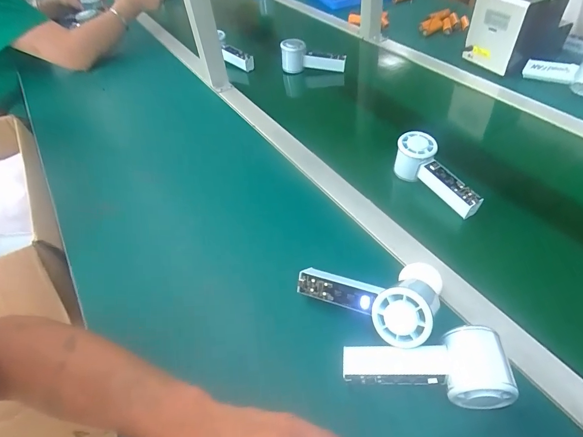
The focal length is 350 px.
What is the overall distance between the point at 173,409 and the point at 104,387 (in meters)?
0.07

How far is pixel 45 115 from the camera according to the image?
99.0 centimetres

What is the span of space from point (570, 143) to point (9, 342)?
116.2cm

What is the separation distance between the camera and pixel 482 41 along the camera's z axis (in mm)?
722

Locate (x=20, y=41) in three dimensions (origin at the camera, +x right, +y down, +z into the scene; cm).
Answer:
(-60.8, -40.3, 86.1)

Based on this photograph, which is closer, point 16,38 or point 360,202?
point 360,202

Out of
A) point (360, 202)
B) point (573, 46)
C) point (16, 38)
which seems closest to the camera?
point (360, 202)

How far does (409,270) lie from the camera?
0.41 meters

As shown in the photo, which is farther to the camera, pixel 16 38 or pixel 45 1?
pixel 45 1

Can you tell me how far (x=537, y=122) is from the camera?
2.670ft

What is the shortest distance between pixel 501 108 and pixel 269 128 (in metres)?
0.52

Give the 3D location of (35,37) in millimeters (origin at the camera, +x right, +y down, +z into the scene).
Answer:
(-579, -415, 864)

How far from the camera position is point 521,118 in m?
0.80

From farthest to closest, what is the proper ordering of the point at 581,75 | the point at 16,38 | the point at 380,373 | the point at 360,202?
the point at 16,38
the point at 581,75
the point at 360,202
the point at 380,373

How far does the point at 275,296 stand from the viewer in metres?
0.96

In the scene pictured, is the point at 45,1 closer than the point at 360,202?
No

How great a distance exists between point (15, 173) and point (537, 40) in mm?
1027

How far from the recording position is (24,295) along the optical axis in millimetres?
489

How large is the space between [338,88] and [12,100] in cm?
78.5

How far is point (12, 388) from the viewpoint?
1.134ft

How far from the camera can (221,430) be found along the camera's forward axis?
27.9 cm

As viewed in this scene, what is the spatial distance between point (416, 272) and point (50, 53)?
976mm

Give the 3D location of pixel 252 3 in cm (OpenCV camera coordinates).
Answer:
(-14.7, -86.0, 143.1)
